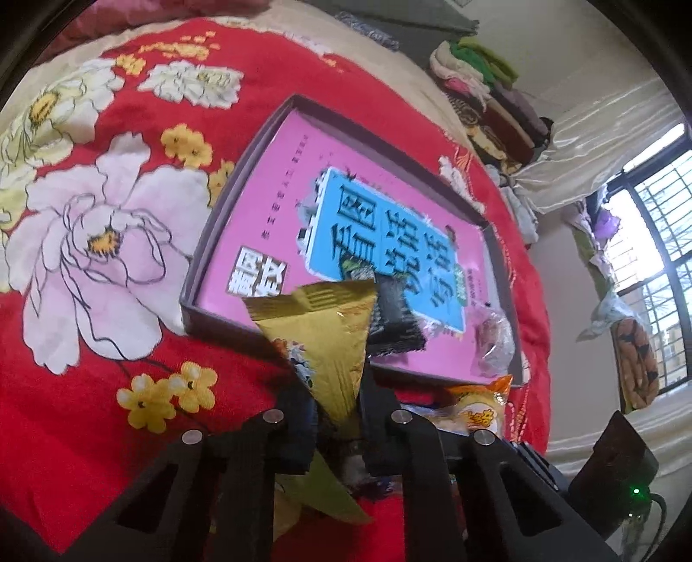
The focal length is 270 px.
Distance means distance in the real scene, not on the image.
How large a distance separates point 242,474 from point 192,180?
0.164 meters

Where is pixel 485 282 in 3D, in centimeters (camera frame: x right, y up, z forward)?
(17.8, 1.7, 29.5)

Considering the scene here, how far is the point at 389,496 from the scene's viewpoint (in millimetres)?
145

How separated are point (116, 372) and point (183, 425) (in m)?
0.039

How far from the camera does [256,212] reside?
16.3 centimetres

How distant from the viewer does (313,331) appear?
7.7 centimetres

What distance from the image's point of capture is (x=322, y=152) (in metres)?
0.223

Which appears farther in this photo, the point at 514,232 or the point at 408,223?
the point at 514,232

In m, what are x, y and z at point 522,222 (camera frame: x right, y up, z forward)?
(0.995, 0.402, 1.175)

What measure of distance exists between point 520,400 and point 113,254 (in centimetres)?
41.7

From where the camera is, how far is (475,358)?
0.233 metres

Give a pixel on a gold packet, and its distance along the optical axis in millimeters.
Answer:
(322, 333), 77 millimeters

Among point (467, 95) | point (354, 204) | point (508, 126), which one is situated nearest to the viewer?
point (354, 204)

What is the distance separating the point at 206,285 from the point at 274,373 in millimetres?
59

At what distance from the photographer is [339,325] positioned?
7.7cm

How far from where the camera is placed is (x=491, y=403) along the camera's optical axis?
0.157 metres

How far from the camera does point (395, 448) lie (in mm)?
64

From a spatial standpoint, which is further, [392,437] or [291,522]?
[291,522]
